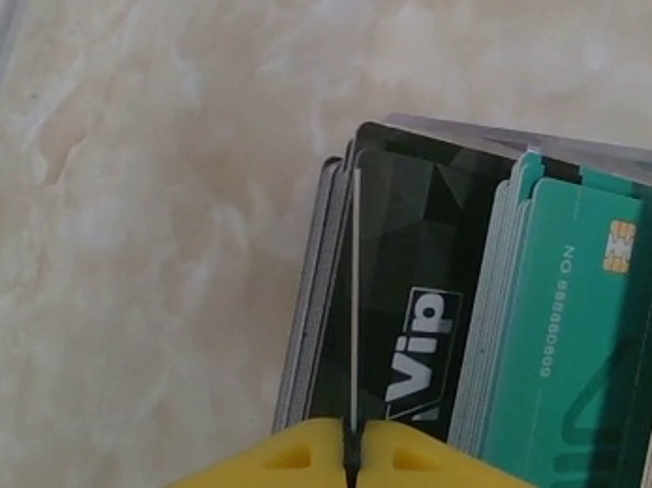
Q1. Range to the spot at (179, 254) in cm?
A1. roughly 28.6 cm

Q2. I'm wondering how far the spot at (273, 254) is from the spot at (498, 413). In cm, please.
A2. roughly 13.0 cm

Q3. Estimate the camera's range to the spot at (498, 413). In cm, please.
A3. roughly 14.5 cm

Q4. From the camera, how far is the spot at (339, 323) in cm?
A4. roughly 15.3 cm

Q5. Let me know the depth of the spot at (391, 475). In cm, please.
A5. roughly 7.8 cm

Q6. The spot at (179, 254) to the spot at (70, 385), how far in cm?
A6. roughly 8.2 cm

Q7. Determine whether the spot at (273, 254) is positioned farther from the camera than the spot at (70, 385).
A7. no

